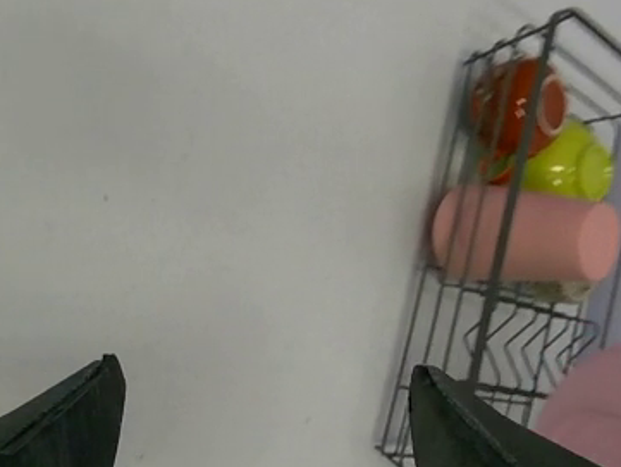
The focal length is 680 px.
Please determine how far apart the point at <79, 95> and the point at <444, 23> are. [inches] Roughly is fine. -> I'd say 13 in.
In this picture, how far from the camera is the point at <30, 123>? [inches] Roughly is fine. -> 16 in from the camera.
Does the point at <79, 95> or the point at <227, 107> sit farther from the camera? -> the point at <227, 107>
